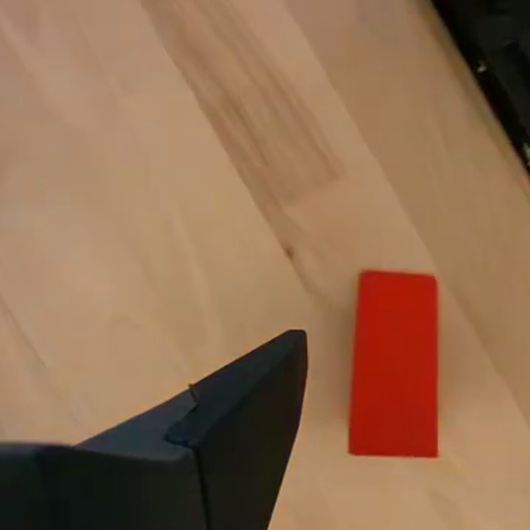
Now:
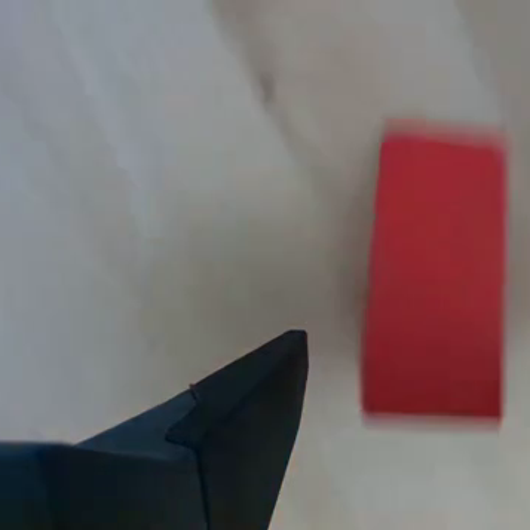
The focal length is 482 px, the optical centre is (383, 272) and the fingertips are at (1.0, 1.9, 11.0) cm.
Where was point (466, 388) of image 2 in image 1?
[417, 434]
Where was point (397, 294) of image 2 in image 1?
[367, 374]
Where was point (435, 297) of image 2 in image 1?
[391, 376]
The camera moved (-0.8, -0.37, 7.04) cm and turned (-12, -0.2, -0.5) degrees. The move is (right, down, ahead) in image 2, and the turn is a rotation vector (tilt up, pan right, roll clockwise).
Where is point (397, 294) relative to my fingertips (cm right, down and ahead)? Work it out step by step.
Match in image 1: (367, 374)
Lens distortion: small
With the camera's turn undone = (367, 374) rotated by (12, 0.2, 0.5) degrees = (369, 271)
Disparity in x = 369 - 397 = -28 px
Pixels from centre = 369 - 383 = -14 px
Depth = (focal length * move right - pixels from centre * move ahead) / disparity = (482 * (-0.8) - (-14) * 7.04) / (-28) = (-385.6 - (-98.56)) / (-28) = -287.04 / (-28) = 10.3 cm
Right of the camera = (x - centre x) * depth / focal length = (397 - 383) * 10.3 / 482 = 0.3 cm
Down from the camera = (y - centre y) * depth / focal length = (294 - 272) * 10.3 / 482 = 0.5 cm
From the fingertips = (right, down, depth) - fingertips = (0.3, 0.5, 10.3) - (1.0, 1.9, 11.0) = (-0.7, -1.4, -0.7) cm
Between the fingers? maybe
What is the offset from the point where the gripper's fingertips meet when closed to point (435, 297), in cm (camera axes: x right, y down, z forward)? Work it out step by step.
Match in image 1: (391, 376)
Lens distortion: small
With the camera's turn undone = (391, 376) rotated by (12, 0.2, 0.5) degrees = (392, 274)
Disparity in x = 392 - 435 = -43 px
Pixels from centre = 392 - 383 = 9 px
Depth = (focal length * move right - pixels from centre * move ahead) / disparity = (482 * (-0.8) - 9 * 7.04) / (-43) = (-385.6 - 63.36) / (-43) = -448.96 / (-43) = 10.4 cm
Right of the camera = (x - centre x) * depth / focal length = (435 - 383) * 10.4 / 482 = 1.1 cm
Down from the camera = (y - centre y) * depth / focal length = (297 - 272) * 10.4 / 482 = 0.5 cm
From the fingertips = (right, down, depth) - fingertips = (1.1, 0.5, 10.4) - (1.0, 1.9, 11.0) = (0.1, -1.4, -0.6) cm
Between the fingers? maybe
